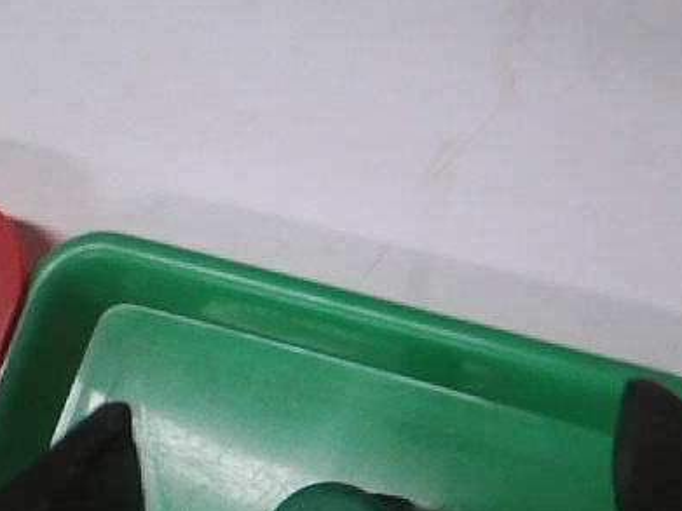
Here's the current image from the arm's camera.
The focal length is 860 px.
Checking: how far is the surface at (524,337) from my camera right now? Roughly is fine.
0.28 metres.
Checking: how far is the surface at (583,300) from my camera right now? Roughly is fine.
0.31 metres.
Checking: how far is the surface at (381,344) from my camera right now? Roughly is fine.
0.29 metres.
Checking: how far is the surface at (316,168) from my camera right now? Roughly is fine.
0.34 metres.
